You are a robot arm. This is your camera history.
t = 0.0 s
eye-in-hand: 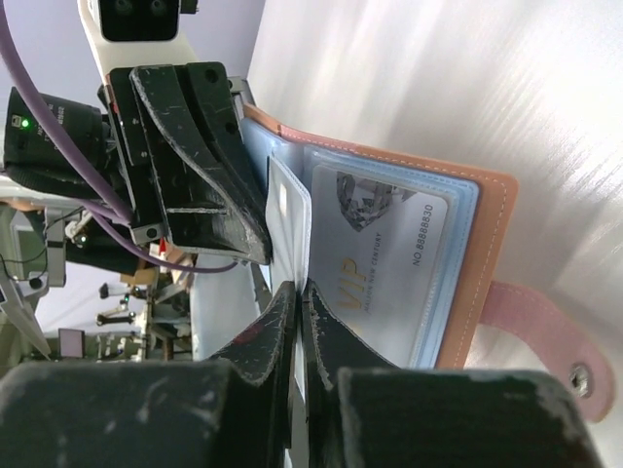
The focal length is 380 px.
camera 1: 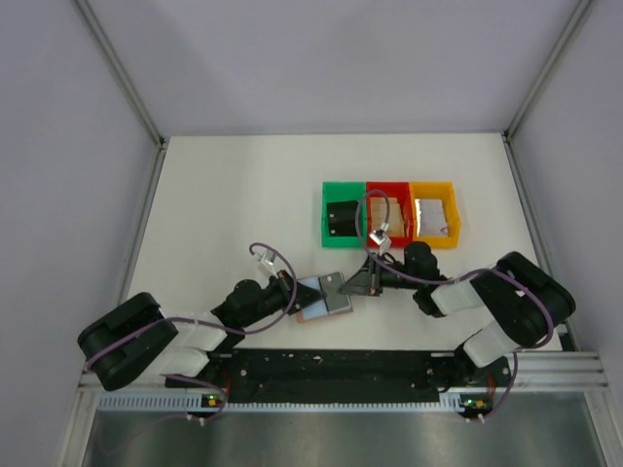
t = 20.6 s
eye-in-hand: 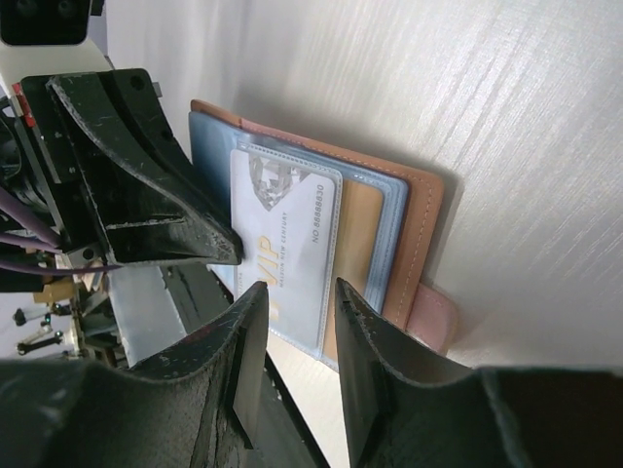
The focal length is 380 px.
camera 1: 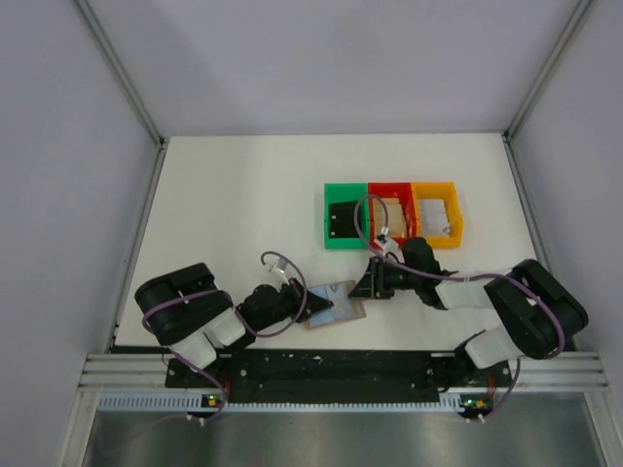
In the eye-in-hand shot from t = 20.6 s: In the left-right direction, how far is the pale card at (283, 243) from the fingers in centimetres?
left by 1 cm

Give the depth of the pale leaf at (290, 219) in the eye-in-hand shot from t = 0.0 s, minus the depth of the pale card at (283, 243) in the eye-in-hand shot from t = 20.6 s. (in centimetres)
-3 cm

